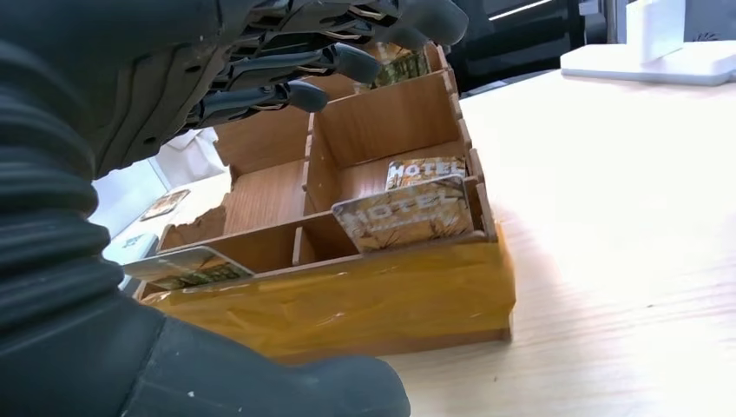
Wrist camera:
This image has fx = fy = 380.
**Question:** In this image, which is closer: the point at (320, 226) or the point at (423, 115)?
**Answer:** point at (320, 226)

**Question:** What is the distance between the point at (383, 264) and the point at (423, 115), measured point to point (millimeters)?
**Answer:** 124

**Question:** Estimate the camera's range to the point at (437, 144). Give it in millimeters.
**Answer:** 258

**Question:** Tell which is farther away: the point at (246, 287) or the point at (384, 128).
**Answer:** point at (384, 128)

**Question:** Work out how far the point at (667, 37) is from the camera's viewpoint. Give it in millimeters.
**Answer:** 370

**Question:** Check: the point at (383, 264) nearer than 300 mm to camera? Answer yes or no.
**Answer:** Yes.

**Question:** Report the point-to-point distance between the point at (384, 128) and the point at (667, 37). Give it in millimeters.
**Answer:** 331

